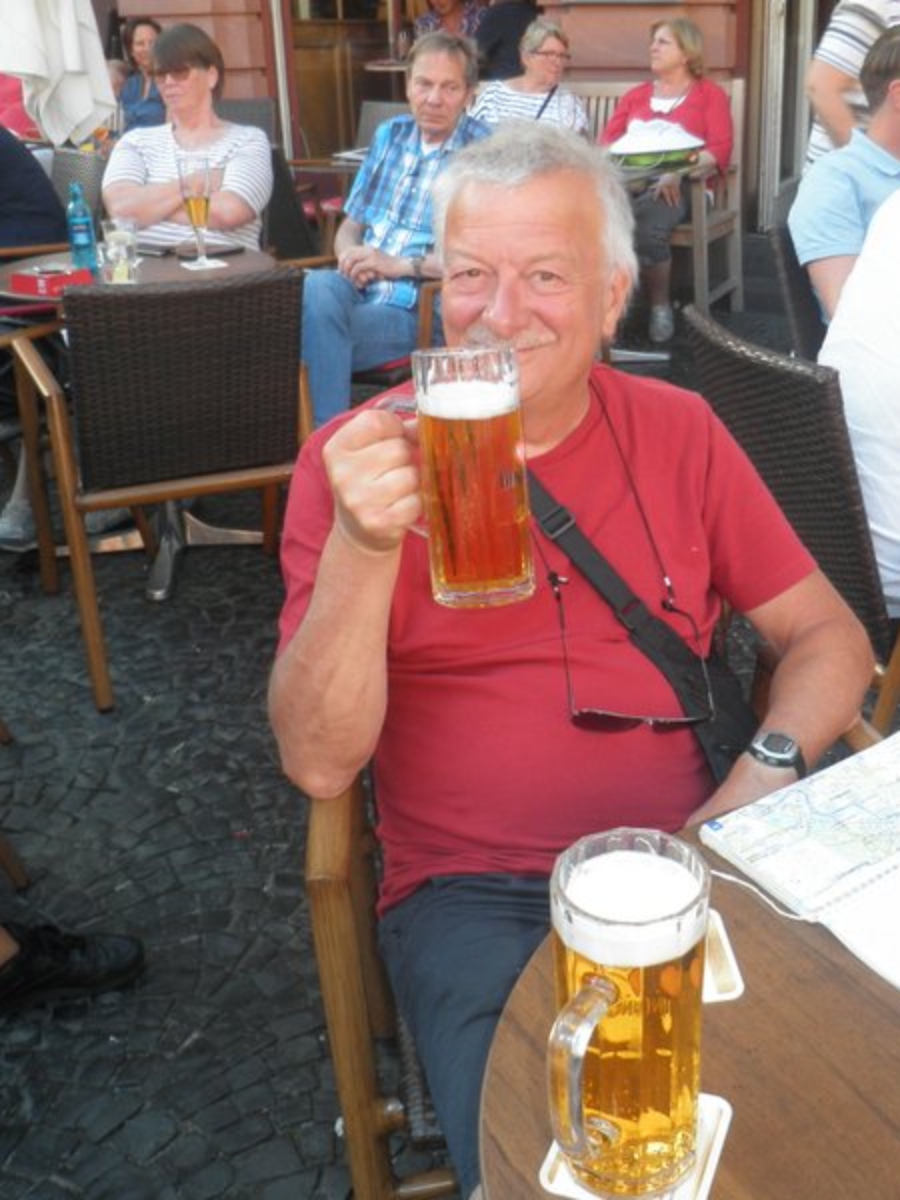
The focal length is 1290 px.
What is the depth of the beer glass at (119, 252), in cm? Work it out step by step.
Edge pixels: (118, 220), (118, 284)
Real size ≈ 14.3 cm
Size in the image = 284 - 220 = 64 px
Distance = focal length × real size / size in the image = 1290 × 14.3 / 64 = 288.2 cm
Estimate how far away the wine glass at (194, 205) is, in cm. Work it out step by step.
Edge pixels: (195, 155), (198, 270)
Real size ≈ 26.8 cm
Size in the image = √((198 - 195)² + (270 - 155)²) = 115 px
Distance = focal length × real size / size in the image = 1290 × 26.8 / 115 = 300.6 cm
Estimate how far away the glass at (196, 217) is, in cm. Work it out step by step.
Edge pixels: (194, 154), (197, 269)
Real size ≈ 26.8 cm
Size in the image = √((197 - 194)² + (269 - 154)²) = 115 px
Distance = focal length × real size / size in the image = 1290 × 26.8 / 115 = 300.6 cm
